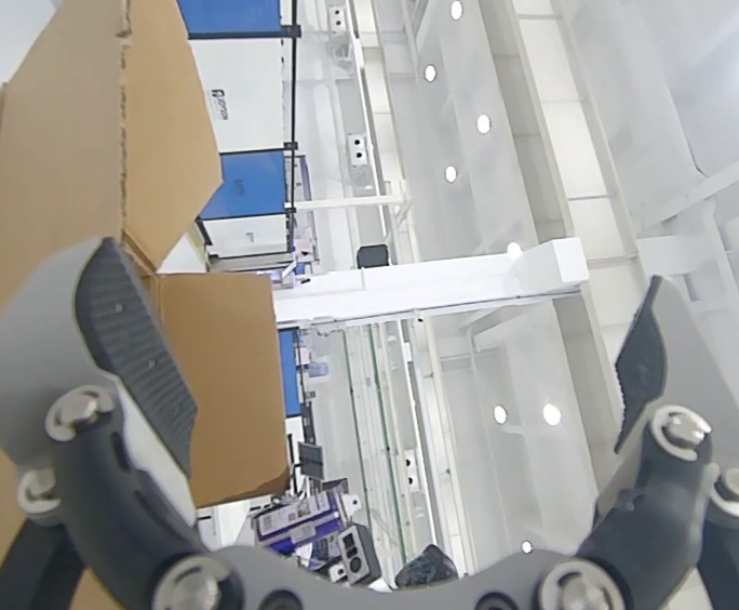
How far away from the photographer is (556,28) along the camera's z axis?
4.823 metres

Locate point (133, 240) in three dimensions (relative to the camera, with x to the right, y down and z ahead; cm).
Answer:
(-20.3, -5.5, 44.4)

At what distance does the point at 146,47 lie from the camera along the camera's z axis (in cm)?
30.8

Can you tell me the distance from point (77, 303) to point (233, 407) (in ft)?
1.482

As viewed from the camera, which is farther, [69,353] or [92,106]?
[92,106]

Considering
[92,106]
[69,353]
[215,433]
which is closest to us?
[69,353]

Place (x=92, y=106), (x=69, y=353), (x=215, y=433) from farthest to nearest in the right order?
(x=215, y=433), (x=92, y=106), (x=69, y=353)

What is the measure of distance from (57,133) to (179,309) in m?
0.348

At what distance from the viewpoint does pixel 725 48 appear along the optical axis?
11.682 feet

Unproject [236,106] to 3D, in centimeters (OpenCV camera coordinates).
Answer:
(-99.2, -147.5, 373.2)

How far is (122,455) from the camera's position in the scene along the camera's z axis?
0.270ft

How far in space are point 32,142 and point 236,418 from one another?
1.183 feet

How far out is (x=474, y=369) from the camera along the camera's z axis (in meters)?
6.798

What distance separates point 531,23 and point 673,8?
1.343 metres

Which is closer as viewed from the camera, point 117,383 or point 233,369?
point 117,383

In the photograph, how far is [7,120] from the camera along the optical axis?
233 millimetres

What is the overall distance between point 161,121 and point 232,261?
6323mm

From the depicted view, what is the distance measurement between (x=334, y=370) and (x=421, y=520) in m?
2.200

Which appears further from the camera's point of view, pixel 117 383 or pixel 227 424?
pixel 227 424

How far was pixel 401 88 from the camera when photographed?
6.706m

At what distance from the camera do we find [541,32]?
4788mm

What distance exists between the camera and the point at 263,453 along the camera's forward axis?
524 millimetres

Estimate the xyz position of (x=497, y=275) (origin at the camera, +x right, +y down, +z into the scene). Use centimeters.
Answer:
(110.9, -25.8, 442.2)
